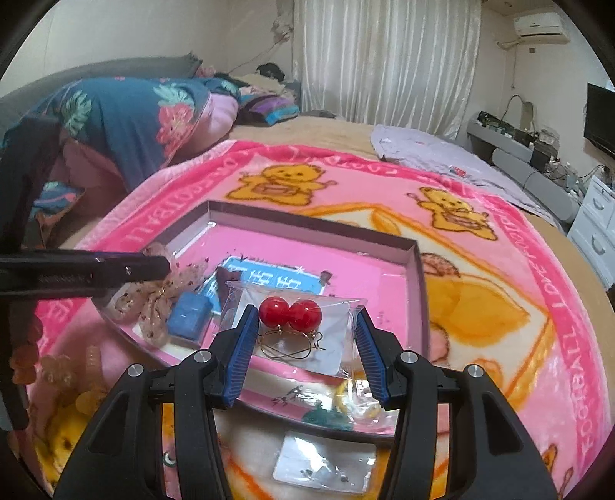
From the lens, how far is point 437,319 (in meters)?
0.220

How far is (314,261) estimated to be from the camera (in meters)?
0.284

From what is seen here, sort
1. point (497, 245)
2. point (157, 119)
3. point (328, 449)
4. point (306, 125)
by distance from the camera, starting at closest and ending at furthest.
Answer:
point (328, 449) < point (497, 245) < point (157, 119) < point (306, 125)

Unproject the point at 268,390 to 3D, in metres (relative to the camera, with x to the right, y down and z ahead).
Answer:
(-0.028, 0.106, 0.158)

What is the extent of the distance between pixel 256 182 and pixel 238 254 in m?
0.227

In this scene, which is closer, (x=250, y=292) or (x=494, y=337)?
(x=250, y=292)

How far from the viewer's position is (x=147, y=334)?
0.542ft

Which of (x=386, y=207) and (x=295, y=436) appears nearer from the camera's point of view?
(x=295, y=436)

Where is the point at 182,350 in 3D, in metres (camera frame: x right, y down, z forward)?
(-0.108, 0.086, 0.176)

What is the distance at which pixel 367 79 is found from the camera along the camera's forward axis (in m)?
1.927

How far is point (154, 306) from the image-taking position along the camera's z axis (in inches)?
7.31

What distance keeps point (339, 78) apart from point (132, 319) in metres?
2.700

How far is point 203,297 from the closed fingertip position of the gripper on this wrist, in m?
0.117

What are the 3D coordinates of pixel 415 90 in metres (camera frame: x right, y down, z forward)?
(1.190, -1.743, 1.887)

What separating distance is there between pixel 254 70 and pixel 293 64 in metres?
0.435

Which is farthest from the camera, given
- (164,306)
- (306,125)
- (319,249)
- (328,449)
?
(306,125)

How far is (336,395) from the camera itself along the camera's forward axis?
0.507 feet

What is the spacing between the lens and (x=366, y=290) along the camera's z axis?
0.250m

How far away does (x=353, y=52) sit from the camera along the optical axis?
1.759 m

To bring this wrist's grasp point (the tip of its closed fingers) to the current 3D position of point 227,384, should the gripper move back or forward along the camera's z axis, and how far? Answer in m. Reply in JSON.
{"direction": "back", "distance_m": 0.063}

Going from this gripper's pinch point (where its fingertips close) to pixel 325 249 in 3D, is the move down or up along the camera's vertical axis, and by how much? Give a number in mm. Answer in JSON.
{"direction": "up", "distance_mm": 41}

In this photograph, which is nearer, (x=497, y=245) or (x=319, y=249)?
(x=319, y=249)

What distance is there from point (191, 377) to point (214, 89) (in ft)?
3.560

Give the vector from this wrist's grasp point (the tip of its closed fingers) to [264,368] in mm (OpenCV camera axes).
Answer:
(-34, 57, 45)

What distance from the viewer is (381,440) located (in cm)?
11.5

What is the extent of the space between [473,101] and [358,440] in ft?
10.312

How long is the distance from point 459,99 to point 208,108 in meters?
2.707
